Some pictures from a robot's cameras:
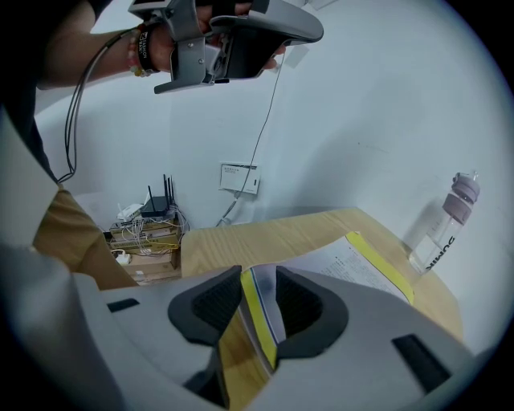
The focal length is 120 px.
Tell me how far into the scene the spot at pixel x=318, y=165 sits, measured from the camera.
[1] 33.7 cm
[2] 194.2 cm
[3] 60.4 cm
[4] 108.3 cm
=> 3
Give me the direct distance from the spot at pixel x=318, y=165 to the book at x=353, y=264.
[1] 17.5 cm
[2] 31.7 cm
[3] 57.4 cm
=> 3
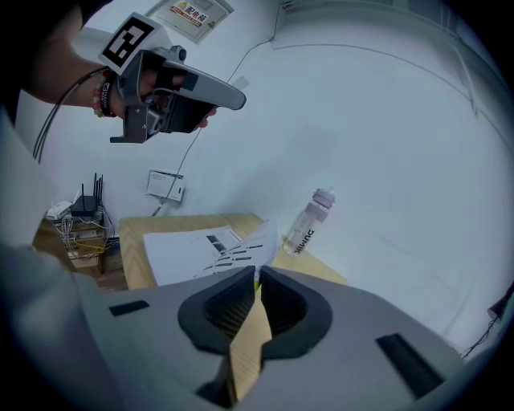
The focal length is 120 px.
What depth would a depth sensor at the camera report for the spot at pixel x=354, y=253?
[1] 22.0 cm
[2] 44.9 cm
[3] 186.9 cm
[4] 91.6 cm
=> 2
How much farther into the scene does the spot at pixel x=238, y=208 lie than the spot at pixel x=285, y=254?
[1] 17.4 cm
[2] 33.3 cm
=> 2
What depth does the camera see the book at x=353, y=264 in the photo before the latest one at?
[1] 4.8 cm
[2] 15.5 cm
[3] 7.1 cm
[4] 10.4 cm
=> 2
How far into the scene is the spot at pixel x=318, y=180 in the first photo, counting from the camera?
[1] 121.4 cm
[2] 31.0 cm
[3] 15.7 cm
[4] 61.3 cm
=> 4
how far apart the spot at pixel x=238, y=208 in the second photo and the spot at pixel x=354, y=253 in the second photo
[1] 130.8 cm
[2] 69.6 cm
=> 2
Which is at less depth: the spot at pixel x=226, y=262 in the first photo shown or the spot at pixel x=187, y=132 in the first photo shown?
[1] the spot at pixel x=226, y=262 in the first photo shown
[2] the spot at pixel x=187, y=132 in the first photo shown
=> 1
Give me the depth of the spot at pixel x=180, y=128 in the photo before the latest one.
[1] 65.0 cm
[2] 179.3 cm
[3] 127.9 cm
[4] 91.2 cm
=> 1
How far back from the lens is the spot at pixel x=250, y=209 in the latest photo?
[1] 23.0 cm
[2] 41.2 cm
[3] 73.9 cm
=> 3
